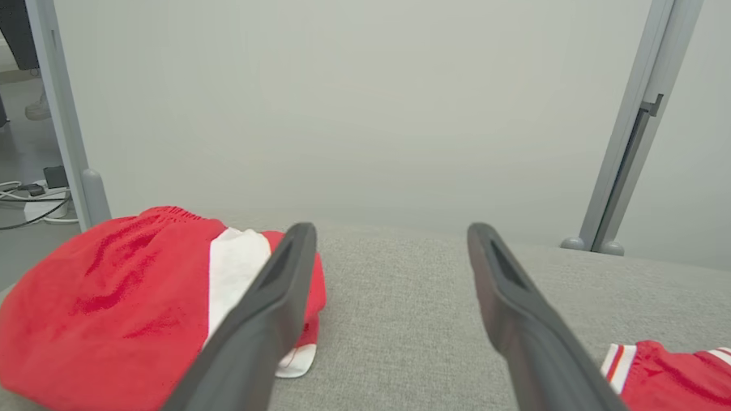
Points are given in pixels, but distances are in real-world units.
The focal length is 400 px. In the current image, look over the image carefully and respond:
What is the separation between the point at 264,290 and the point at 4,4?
2.020m

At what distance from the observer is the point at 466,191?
26.79 inches

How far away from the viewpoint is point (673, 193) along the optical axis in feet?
1.987

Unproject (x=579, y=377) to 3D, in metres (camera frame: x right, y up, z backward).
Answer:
(0.034, -0.028, -0.060)

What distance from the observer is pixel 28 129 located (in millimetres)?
1710

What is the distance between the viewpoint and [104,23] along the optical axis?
0.700 metres

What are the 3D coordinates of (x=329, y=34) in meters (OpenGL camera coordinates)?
(-0.055, 0.268, -0.626)

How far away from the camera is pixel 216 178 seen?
2.561 feet

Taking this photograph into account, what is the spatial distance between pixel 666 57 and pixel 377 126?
0.450m

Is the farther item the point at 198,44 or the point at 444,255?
the point at 198,44

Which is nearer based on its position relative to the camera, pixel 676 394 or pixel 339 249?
pixel 676 394

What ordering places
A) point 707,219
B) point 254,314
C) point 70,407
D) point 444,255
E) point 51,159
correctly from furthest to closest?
point 51,159 > point 707,219 > point 444,255 > point 70,407 > point 254,314

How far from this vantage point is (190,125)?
745 millimetres

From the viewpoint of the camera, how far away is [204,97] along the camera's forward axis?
717 mm

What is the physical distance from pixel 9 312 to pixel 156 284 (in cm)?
7.8

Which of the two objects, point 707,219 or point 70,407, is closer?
point 70,407

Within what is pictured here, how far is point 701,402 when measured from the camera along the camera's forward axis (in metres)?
0.205

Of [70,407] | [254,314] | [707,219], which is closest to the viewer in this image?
[254,314]

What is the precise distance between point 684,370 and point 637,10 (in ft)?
1.685

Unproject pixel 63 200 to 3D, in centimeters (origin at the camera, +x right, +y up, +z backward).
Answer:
(-84.0, 1.3, -116.3)

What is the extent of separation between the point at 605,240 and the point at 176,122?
31.61 inches

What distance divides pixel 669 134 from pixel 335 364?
0.627 metres

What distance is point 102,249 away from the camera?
0.275 metres
